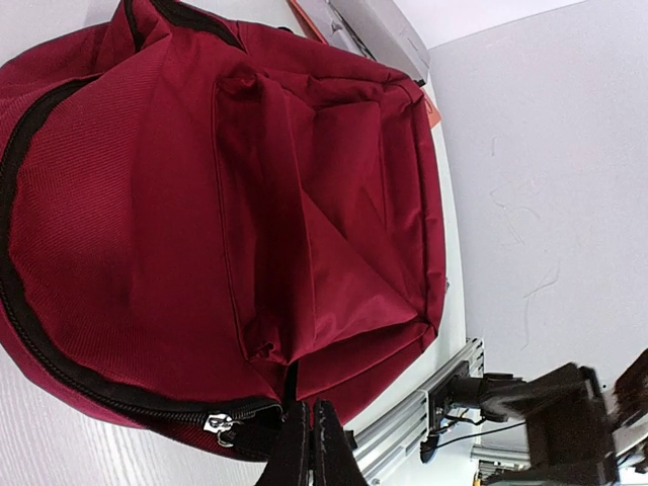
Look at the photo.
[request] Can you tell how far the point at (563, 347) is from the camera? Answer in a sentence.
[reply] The estimated depth of the point at (563, 347) from the camera is 23.5 inches.
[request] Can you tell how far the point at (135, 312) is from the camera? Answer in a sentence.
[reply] The estimated depth of the point at (135, 312) from the camera is 6.7 inches.
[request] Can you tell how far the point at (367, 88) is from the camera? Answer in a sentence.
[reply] The estimated depth of the point at (367, 88) from the camera is 12.6 inches.
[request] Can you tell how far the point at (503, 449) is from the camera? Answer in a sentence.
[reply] The estimated depth of the point at (503, 449) from the camera is 26.3 inches.
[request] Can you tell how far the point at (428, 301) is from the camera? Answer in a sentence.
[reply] The estimated depth of the point at (428, 301) from the camera is 13.7 inches.
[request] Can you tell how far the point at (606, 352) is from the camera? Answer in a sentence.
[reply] The estimated depth of the point at (606, 352) from the camera is 20.7 inches.
